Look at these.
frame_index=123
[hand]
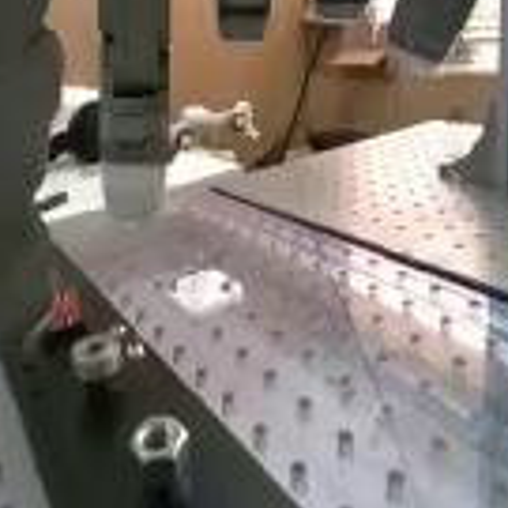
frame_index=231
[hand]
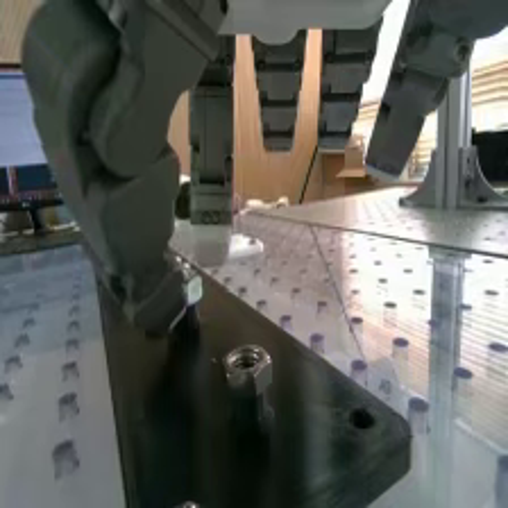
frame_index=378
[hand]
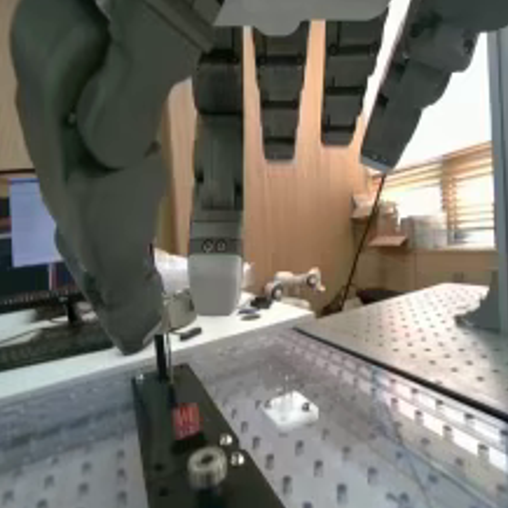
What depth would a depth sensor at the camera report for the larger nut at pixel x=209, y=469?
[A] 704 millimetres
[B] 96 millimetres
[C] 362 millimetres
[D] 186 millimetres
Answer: D
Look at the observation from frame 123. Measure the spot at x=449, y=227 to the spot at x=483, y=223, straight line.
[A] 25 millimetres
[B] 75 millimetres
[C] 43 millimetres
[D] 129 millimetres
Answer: A
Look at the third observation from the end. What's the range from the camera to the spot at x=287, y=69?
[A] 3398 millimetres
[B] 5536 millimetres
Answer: A
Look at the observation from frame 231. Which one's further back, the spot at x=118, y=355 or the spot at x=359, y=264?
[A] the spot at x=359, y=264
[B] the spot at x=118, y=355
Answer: A
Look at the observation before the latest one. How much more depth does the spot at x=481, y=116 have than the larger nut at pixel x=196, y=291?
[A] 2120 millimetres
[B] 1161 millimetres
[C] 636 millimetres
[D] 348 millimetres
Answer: A
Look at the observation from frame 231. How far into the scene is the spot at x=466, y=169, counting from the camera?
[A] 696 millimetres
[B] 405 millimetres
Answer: B
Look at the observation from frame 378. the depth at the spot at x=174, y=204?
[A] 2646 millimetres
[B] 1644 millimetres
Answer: A
